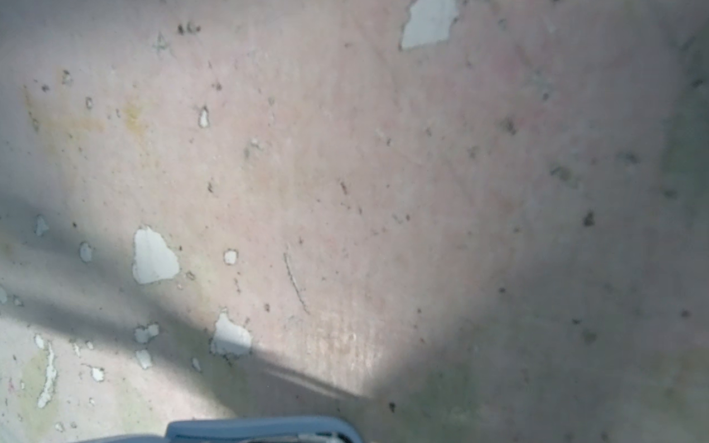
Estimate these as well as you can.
| the spot at pixel (x=54, y=108) distance to camera | 12.1 centimetres. |
| the spot at pixel (x=49, y=418) range from camera | 15.6 centimetres. |
| the spot at pixel (x=659, y=24) z-depth | 7.1 centimetres. |
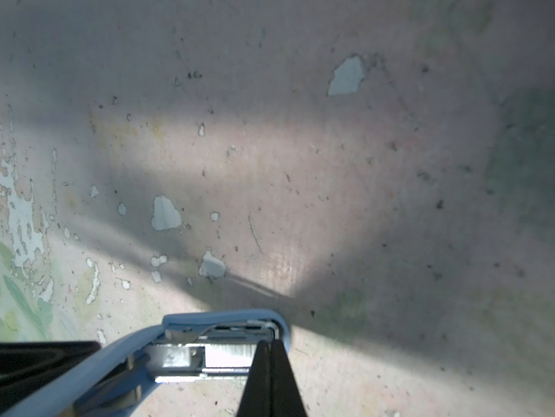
| the spot at pixel (x=392, y=179) distance to camera | 8.1 centimetres. |
| the spot at pixel (x=457, y=240) range from camera | 7.8 centimetres. |
| the spot at pixel (x=545, y=106) z-depth | 6.5 centimetres. |
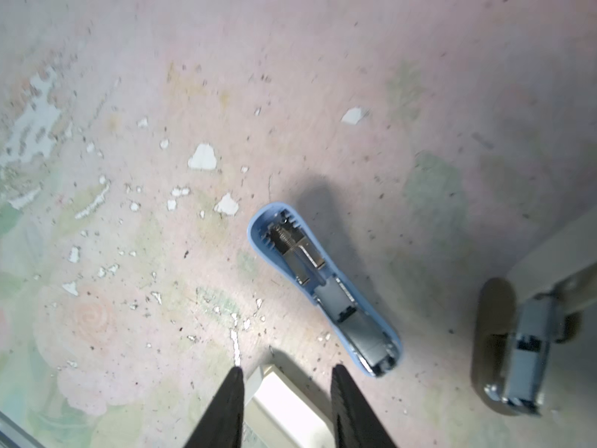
| the spot at pixel (x=200, y=70) distance to camera | 17.3 centimetres. |
| the spot at pixel (x=96, y=102) range from camera | 18.5 centimetres. |
| the spot at pixel (x=436, y=90) z-depth | 15.2 centimetres. |
